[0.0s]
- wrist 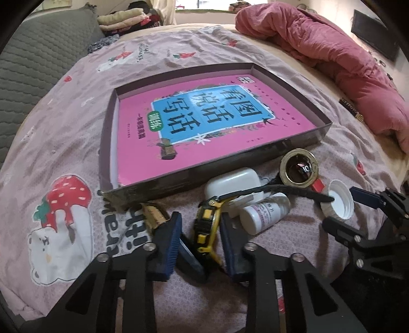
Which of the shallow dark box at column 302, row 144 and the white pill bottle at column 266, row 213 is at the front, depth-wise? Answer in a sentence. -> Between the shallow dark box at column 302, row 144 and the white pill bottle at column 266, row 213, the one that comes first in depth is the white pill bottle.
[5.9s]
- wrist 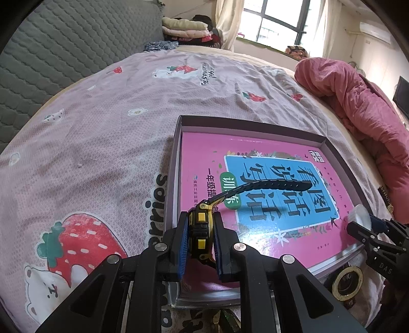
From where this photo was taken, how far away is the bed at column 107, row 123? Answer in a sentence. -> The bed at column 107, row 123 is at a depth of 23 centimetres.
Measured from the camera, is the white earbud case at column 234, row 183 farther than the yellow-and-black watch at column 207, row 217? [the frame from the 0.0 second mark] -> Yes.
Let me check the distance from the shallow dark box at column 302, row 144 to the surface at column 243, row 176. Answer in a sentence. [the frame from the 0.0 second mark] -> The shallow dark box at column 302, row 144 and the surface at column 243, row 176 sit about 10 centimetres from each other.
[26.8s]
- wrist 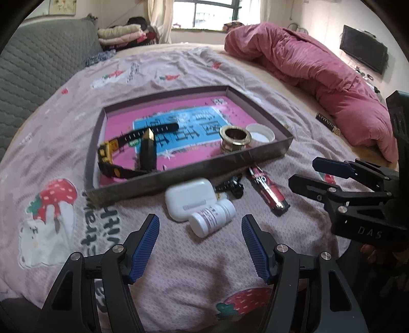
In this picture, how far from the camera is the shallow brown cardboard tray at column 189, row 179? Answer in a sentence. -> From the lens, the shallow brown cardboard tray at column 189, row 179 is about 19 centimetres away.
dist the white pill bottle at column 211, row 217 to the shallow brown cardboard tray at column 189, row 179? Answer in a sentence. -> From the white pill bottle at column 211, row 217 to the shallow brown cardboard tray at column 189, row 179 it is 6 centimetres.
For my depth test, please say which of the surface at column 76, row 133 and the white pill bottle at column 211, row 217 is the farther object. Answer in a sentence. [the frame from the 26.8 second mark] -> Ranking the surface at column 76, row 133 and the white pill bottle at column 211, row 217 by depth, the farther comes out as the surface at column 76, row 133.
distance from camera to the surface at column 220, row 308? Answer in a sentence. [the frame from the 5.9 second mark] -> The surface at column 220, row 308 lies at roughly 9 centimetres from the camera.
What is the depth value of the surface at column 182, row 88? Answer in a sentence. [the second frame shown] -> The range from the camera to the surface at column 182, row 88 is 35 centimetres.
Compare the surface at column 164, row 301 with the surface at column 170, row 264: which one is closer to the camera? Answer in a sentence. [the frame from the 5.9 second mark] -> Comparing how far the surface at column 164, row 301 and the surface at column 170, row 264 are from the camera, the nearer is the surface at column 170, row 264.
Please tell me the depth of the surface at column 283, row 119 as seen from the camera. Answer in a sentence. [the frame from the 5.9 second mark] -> By my estimate, the surface at column 283, row 119 is 33 centimetres from the camera.
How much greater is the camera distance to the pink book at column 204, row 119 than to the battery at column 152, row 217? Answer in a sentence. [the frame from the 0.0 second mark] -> Behind the battery at column 152, row 217, at a greater camera distance, sits the pink book at column 204, row 119, by 7 centimetres.
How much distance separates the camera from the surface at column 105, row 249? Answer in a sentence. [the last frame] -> The photo places the surface at column 105, row 249 at a depth of 14 centimetres.
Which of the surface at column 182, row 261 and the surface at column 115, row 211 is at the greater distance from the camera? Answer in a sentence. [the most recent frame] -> From the camera's viewpoint, the farther of the surface at column 182, row 261 and the surface at column 115, row 211 is the surface at column 115, row 211.
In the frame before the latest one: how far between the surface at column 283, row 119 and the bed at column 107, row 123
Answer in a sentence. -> From the surface at column 283, row 119 to the bed at column 107, row 123 it is 38 centimetres.
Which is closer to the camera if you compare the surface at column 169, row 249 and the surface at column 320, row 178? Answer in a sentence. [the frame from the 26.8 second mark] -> From the camera's viewpoint, the closer of the surface at column 169, row 249 and the surface at column 320, row 178 is the surface at column 169, row 249.
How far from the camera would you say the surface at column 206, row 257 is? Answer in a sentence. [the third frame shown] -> The depth of the surface at column 206, row 257 is 15 centimetres.
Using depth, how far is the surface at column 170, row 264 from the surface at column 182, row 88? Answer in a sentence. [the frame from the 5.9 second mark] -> distance from the surface at column 170, row 264 to the surface at column 182, row 88 is roughly 39 centimetres
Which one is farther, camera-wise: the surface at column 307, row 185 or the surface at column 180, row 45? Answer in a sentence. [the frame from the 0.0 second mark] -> Of the pair the surface at column 307, row 185 and the surface at column 180, row 45, the one farther out is the surface at column 180, row 45.
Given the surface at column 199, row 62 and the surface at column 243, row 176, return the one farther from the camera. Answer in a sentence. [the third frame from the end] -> Ranking the surface at column 199, row 62 and the surface at column 243, row 176 by depth, the farther comes out as the surface at column 199, row 62.
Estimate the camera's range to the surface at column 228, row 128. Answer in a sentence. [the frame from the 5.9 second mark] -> By my estimate, the surface at column 228, row 128 is 24 centimetres from the camera.
